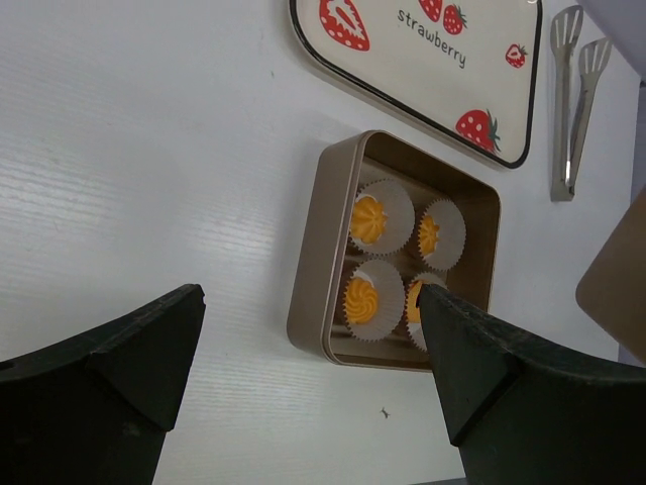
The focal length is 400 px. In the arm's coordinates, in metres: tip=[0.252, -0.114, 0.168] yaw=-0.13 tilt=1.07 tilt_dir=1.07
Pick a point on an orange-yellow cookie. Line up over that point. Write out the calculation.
Orange-yellow cookie: pixel (368, 217)
Going straight down, the gripper lands at: (194, 284)
Offset right in the picture ≈ 0.148 m
Offset up in the picture ≈ 0.058 m
Picture right, in the arm's axes = (cos(yaw), sin(yaw)) = (cos(-0.13), sin(-0.13)) = (0.992, -0.130)
Picture up, in the arm's axes = (-sin(yaw), cos(yaw)) = (0.130, 0.992)
Move = offset right * picture right + offset up * picture up = 0.148 * (0.992, -0.130) + 0.058 * (0.130, 0.992) = (0.154, 0.038) m
Goal = tip + move = (0.252, -0.114) + (0.154, 0.038) = (0.406, -0.076) m
Distance to move = sqrt(0.154^2 + 0.038^2) = 0.159 m
Lined up before moving (within 0.02 m)? 0.159 >= 0.02, so no
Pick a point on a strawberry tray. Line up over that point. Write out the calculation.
Strawberry tray: pixel (454, 63)
Going straight down, the gripper lands at: (194, 284)
Offset right in the picture ≈ 0.280 m
Offset up in the picture ≈ 0.244 m
Picture right, in the arm's axes = (cos(yaw), sin(yaw)) = (cos(-0.13), sin(-0.13)) = (0.992, -0.130)
Picture up, in the arm's axes = (-sin(yaw), cos(yaw)) = (0.130, 0.992)
Move = offset right * picture right + offset up * picture up = 0.280 * (0.992, -0.130) + 0.244 * (0.130, 0.992) = (0.309, 0.206) m
Goal = tip + move = (0.252, -0.114) + (0.309, 0.206) = (0.561, 0.092) m
Distance to move = sqrt(0.309^2 + 0.206^2) = 0.371 m
Lined up before moving (within 0.02 m)? 0.371 >= 0.02, so no
